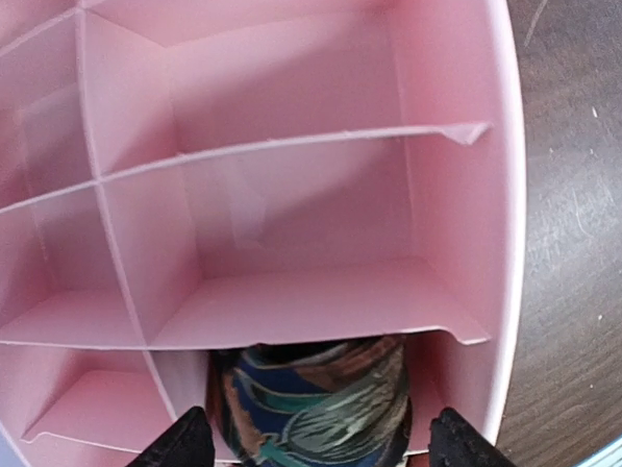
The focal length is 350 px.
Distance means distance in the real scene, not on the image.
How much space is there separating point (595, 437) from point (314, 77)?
0.347m

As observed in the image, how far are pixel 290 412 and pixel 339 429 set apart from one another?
17 millimetres

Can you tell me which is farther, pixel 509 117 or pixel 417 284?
pixel 417 284

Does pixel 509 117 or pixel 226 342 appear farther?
pixel 226 342

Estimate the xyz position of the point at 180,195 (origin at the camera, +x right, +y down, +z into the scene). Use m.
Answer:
(-0.059, -0.018, 0.152)

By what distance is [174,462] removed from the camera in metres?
0.064

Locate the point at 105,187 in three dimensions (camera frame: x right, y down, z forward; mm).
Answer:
(-65, -15, 98)

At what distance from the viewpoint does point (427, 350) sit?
0.514 feet

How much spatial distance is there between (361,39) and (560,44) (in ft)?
0.351

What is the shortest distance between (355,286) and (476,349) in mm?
55

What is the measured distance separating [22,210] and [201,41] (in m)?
0.139

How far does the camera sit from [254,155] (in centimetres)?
15.3

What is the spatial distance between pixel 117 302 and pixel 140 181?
6.8 cm

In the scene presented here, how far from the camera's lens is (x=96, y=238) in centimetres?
16.6

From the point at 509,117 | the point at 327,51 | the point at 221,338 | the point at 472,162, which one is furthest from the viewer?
the point at 327,51

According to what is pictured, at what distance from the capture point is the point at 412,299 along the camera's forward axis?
0.120 metres

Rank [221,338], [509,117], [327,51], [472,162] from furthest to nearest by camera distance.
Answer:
[327,51], [221,338], [472,162], [509,117]

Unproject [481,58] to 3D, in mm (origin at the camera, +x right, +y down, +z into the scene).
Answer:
(42, -43, 72)

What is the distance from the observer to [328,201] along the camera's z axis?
0.156 m

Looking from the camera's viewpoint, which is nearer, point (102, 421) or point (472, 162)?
point (472, 162)

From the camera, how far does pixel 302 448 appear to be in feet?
0.320

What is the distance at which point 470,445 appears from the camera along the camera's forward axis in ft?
0.215

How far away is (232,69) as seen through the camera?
0.142 meters
